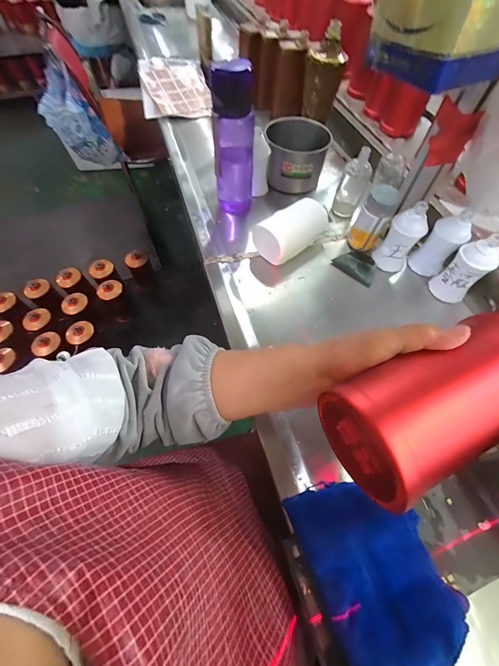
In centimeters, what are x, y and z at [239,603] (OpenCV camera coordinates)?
(-0.8, 22.7, 23.2)

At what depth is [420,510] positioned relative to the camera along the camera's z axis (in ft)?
1.044

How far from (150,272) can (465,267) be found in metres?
1.125

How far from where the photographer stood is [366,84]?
0.777m

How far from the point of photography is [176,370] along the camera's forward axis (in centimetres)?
27.2

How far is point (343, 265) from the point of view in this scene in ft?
1.703

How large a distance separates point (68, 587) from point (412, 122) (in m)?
0.968

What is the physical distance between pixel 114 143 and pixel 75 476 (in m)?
1.234

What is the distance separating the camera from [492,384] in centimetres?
20.4

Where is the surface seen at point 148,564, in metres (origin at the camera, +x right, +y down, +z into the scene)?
(-0.061, 0.139, 0.167)

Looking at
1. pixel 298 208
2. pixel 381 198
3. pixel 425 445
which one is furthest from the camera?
pixel 298 208

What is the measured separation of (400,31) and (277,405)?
40.7 cm

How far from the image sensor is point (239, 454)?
1.391 feet

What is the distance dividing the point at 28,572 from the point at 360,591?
0.892 feet

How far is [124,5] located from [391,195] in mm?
2044

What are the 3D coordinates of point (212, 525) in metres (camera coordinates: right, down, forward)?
(-0.035, 0.179, 0.258)

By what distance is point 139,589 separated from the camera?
15.0cm

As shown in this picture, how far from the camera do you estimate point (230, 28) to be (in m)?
1.652

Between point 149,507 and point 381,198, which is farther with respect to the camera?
point 381,198

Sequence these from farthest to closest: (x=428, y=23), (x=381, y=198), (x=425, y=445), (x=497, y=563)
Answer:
(x=381, y=198), (x=497, y=563), (x=428, y=23), (x=425, y=445)

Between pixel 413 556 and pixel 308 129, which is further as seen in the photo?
pixel 308 129

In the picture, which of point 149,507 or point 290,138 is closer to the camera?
point 149,507

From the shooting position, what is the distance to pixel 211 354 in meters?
0.291
